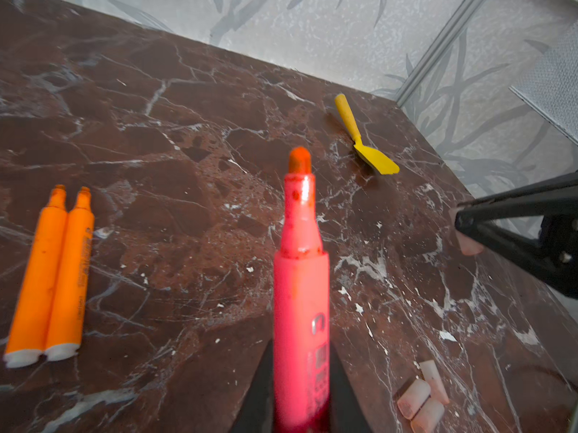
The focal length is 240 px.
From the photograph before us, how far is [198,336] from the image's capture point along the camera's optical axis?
0.192 m

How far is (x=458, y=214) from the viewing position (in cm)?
18.1

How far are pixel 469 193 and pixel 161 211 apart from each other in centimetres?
67.3

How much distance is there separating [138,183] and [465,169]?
2.562ft

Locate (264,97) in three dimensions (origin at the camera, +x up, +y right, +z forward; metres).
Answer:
(0.196, -0.042, 0.431)

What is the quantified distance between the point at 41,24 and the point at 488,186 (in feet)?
2.965

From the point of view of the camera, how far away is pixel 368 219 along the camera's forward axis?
36.0cm

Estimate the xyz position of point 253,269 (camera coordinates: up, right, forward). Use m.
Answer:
(-0.049, -0.034, 0.241)

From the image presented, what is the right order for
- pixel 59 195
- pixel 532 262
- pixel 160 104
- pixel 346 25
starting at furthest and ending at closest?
pixel 346 25
pixel 160 104
pixel 59 195
pixel 532 262

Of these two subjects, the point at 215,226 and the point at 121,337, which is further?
the point at 215,226

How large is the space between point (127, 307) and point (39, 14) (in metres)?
0.375

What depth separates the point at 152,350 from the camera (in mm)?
177

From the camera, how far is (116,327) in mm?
176

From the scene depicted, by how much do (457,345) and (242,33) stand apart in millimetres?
616

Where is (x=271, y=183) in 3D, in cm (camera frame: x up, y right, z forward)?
(4.0, -2.2, 31.8)

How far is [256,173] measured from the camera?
0.317 metres

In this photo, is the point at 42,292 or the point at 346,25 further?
the point at 346,25

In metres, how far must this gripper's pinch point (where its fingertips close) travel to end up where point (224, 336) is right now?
0.125

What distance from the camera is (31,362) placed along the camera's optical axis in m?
0.146

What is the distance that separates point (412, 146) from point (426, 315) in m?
0.441

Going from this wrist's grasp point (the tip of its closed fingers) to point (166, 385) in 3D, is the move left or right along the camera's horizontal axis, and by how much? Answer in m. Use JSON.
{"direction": "left", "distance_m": 0.087}

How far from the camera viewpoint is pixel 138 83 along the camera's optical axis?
320 millimetres

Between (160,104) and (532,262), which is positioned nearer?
(532,262)

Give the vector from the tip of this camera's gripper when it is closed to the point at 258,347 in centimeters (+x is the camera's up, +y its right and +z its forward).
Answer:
(-5.1, -2.9, 11.0)

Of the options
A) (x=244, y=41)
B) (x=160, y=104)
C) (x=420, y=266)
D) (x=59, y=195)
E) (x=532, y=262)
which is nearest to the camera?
(x=532, y=262)

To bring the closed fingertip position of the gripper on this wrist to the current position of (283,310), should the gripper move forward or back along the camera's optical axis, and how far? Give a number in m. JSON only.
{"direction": "back", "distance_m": 0.034}

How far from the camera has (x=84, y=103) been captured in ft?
0.886
